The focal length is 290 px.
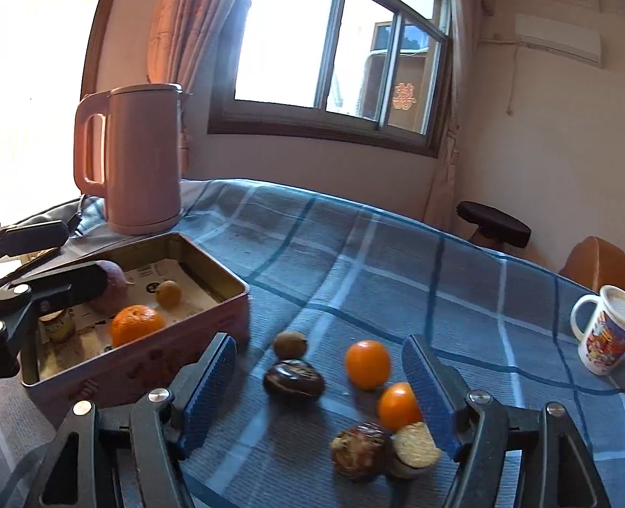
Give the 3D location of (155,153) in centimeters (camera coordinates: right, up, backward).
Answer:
(-23.3, 15.0, -36.3)

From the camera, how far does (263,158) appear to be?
1.268 meters

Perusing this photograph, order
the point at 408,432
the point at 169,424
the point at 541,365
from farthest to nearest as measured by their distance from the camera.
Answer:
1. the point at 541,365
2. the point at 408,432
3. the point at 169,424

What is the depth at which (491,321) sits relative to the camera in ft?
0.999

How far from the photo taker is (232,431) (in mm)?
156

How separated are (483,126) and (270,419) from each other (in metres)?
2.612

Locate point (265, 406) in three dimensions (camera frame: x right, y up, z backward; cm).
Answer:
(-3.3, -10.7, -18.0)

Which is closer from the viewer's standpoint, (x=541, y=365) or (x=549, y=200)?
(x=541, y=365)

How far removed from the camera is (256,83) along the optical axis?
1.158m

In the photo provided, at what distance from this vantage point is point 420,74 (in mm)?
1798

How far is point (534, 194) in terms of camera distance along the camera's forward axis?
1737 mm

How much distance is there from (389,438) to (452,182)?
93.55 inches

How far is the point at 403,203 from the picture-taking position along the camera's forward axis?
82.32 inches

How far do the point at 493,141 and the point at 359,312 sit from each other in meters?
2.409

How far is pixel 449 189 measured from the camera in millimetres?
2124

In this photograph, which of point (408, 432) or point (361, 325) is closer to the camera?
point (408, 432)

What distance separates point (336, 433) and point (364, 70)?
6.055 feet

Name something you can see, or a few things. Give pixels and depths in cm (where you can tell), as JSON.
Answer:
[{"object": "printed mug", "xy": [608, 330]}, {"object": "shrivelled fruit", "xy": [359, 452], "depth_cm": 13.0}, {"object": "brown fruit", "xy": [290, 344], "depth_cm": 21.7}, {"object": "dark fruit", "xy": [294, 382], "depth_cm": 17.5}]
